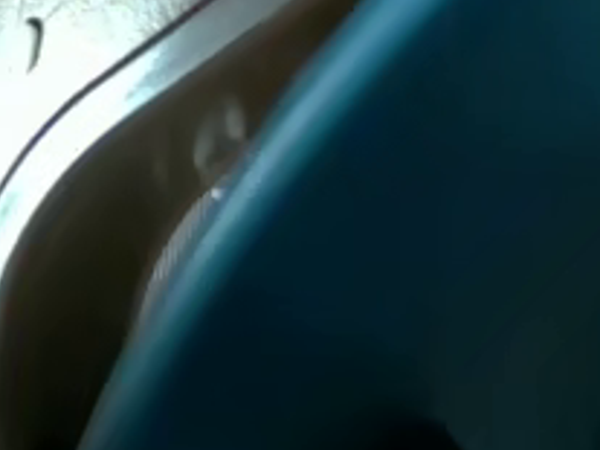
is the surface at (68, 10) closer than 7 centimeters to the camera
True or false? False
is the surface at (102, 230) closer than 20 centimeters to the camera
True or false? True
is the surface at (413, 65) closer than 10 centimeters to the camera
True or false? True
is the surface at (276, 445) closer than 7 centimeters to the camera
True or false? False
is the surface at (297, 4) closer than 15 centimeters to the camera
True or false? True
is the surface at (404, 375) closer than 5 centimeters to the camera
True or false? False
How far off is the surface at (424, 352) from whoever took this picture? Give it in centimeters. 9.1 centimeters
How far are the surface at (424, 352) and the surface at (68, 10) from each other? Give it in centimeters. 4.9 centimeters
